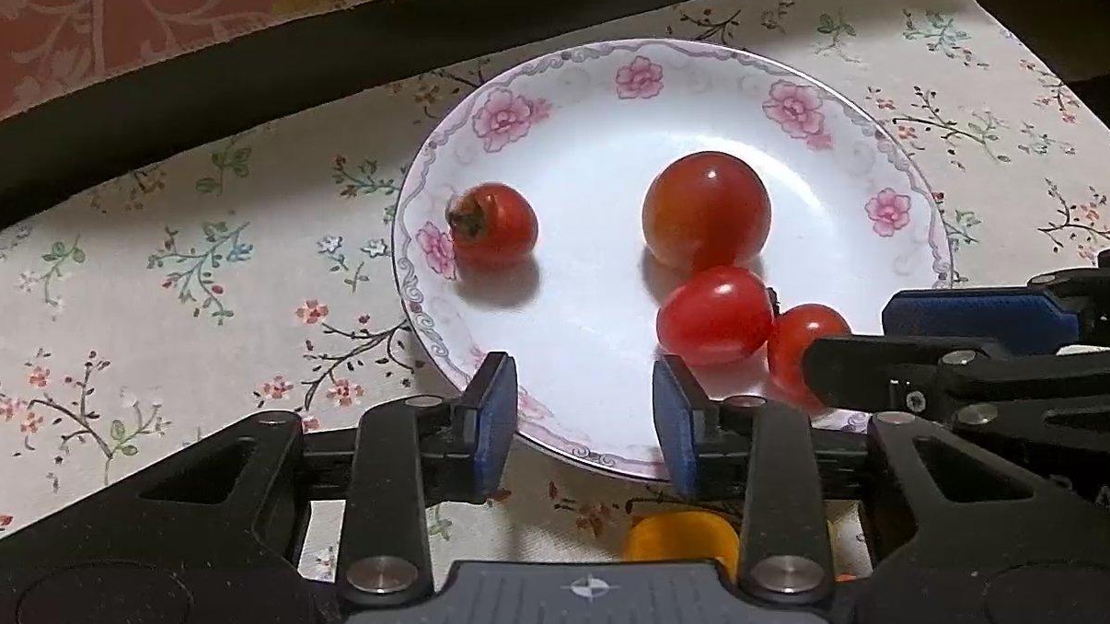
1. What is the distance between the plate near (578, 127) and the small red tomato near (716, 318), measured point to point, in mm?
109 mm
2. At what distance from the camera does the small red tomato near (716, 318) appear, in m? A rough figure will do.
0.20 m
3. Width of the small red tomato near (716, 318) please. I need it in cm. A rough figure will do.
3 cm
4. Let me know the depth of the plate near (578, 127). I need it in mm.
273 mm
